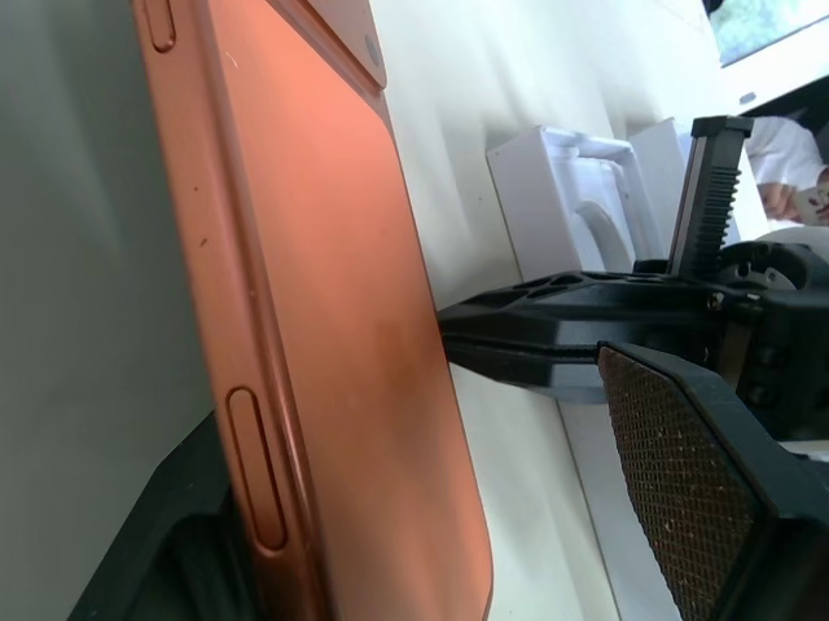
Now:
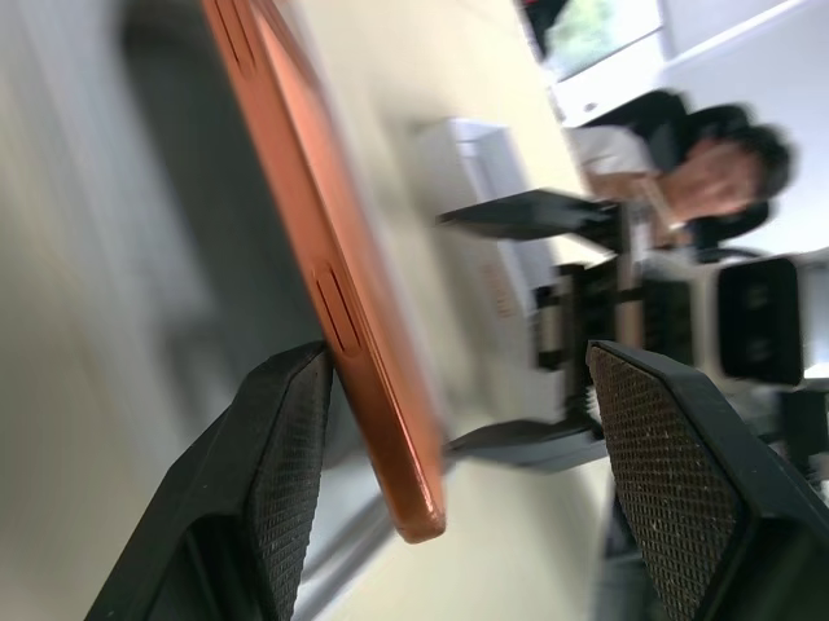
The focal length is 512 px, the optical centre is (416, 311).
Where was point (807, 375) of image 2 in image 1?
out of view
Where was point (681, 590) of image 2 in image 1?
on the gripper
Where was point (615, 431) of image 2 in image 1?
on the gripper
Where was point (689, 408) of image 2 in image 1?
on the gripper
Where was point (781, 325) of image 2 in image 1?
out of view
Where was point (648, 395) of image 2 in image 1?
on the gripper
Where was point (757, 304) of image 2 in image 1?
out of view
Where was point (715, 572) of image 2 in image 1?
on the gripper
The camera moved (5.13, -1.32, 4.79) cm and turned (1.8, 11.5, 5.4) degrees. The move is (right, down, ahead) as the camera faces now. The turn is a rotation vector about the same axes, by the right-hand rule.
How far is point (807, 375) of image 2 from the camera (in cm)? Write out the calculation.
In image 1: out of view, so can't triangulate
Depth ≈ 15.3 cm
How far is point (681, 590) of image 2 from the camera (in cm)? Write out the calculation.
In image 1: it moves with the camera, so can't triangulate
Depth ≈ 6.9 cm
